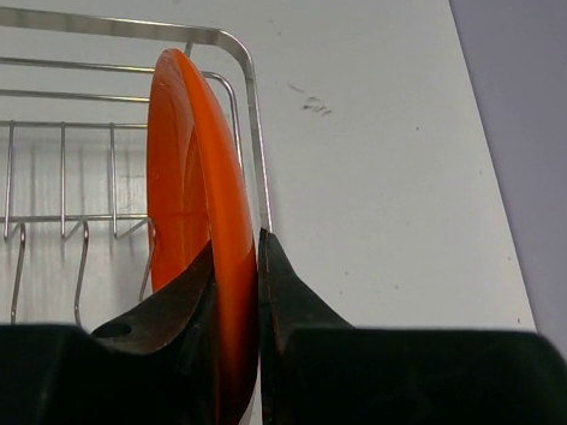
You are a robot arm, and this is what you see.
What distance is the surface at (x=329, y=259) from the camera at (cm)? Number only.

36.0

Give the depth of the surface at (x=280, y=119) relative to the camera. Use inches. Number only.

14.8

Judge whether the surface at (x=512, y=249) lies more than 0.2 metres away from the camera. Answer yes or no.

yes

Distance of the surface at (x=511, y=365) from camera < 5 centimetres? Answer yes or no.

yes

